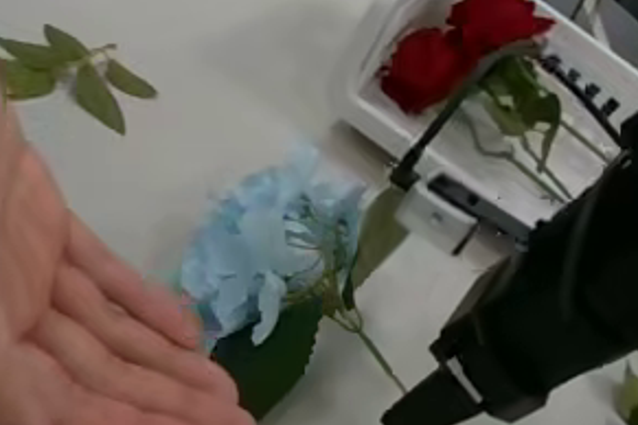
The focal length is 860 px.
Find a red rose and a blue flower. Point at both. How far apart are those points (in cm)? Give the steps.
Red rose: at (422, 69), depth: about 77.9 cm
Blue flower: at (268, 239), depth: about 49.0 cm
Difference across the image: about 23.9 cm
Depth difference = 77.9 - 49.0 = 28.9 cm
Total distance = sqrt(difference across the image^2 + depth difference^2) = sqrt(23.9^2 + 28.9^2) = 37.5 cm
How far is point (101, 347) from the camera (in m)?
0.279
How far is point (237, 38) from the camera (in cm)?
78.0
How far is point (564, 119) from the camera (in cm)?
90.1
